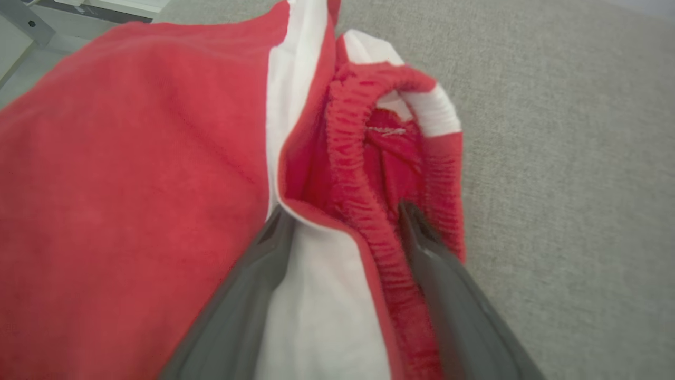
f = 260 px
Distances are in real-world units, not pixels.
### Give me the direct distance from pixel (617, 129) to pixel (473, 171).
Straight line: 64 millimeters.

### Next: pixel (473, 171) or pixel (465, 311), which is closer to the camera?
The nearer one is pixel (465, 311).

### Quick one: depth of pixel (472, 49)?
Approximately 104 millimeters.

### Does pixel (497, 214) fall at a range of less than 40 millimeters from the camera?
no

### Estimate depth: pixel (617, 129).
The camera is 93 millimeters from pixel (617, 129).

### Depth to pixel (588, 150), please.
Depth: 90 millimeters.

